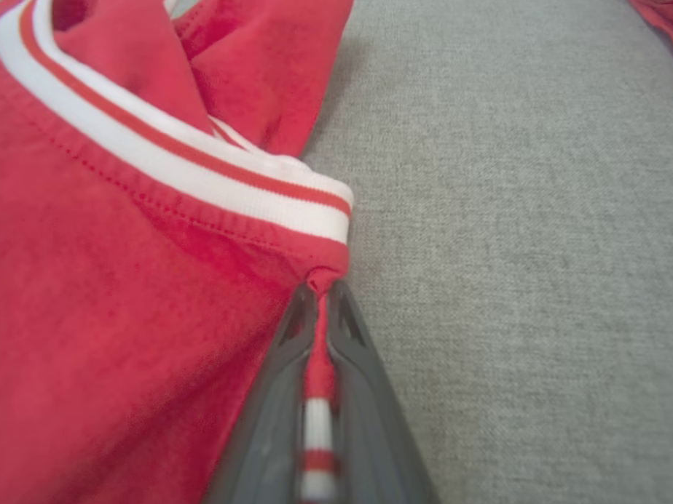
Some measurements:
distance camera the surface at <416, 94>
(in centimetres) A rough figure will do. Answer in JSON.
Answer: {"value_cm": 15}
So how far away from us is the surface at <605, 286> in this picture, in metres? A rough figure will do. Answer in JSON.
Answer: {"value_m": 0.10}
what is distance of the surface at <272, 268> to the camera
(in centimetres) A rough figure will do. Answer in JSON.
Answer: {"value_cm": 10}
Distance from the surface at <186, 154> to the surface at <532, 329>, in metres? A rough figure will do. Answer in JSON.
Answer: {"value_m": 0.11}
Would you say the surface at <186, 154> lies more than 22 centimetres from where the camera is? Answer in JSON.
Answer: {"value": false}
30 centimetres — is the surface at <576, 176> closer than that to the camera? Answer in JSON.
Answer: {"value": true}
